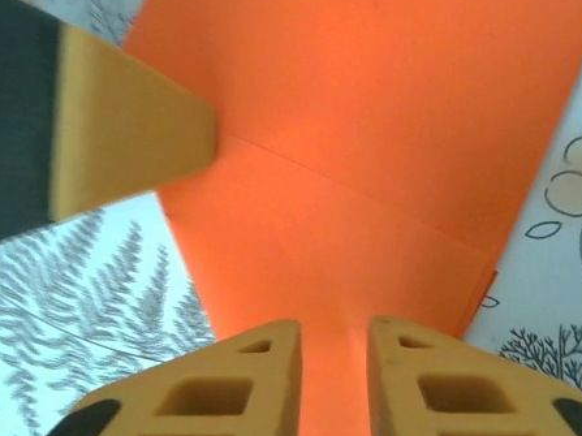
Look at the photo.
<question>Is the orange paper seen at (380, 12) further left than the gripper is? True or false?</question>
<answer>false</answer>
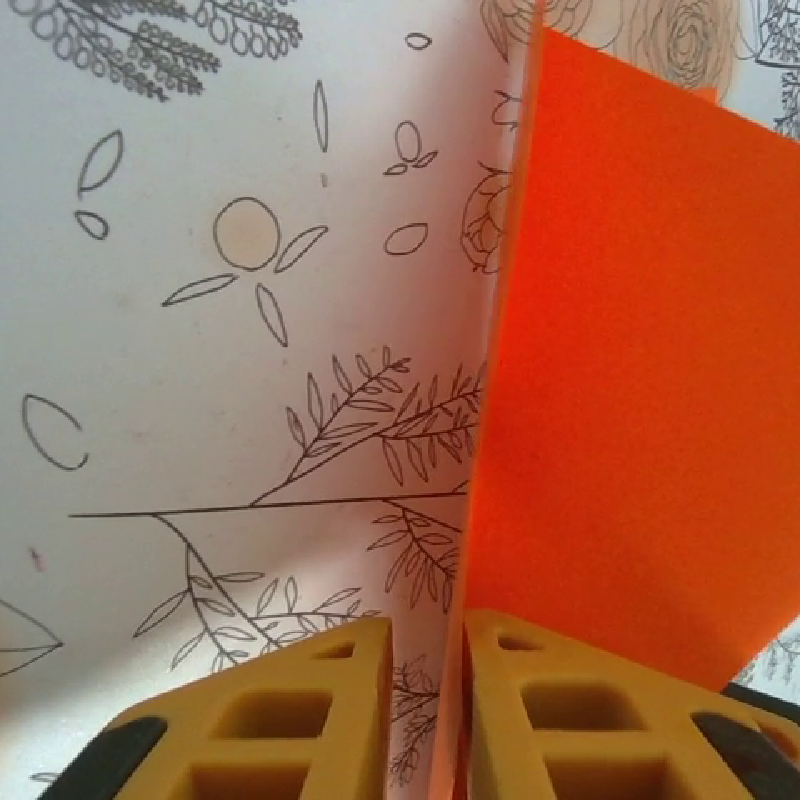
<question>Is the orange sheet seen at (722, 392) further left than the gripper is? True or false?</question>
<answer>false</answer>
